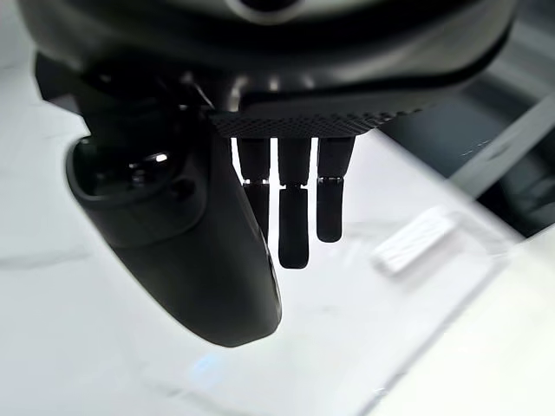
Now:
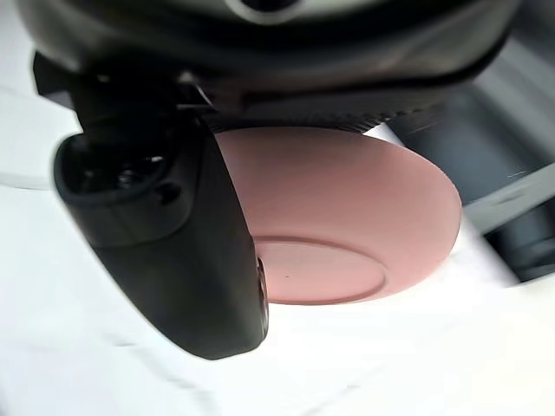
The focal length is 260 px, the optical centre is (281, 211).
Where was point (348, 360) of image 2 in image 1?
[392, 350]
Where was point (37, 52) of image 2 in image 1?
on the gripper
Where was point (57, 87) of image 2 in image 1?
on the gripper
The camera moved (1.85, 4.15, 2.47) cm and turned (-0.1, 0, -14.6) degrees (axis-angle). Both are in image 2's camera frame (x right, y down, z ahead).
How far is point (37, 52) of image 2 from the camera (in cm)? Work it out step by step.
Same point in image 1: it moves with the camera, so can't triangulate
Estimated depth ≈ 5.2 cm
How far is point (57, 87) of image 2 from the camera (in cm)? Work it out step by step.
Same point in image 1: it moves with the camera, so can't triangulate
Estimated depth ≈ 5.5 cm
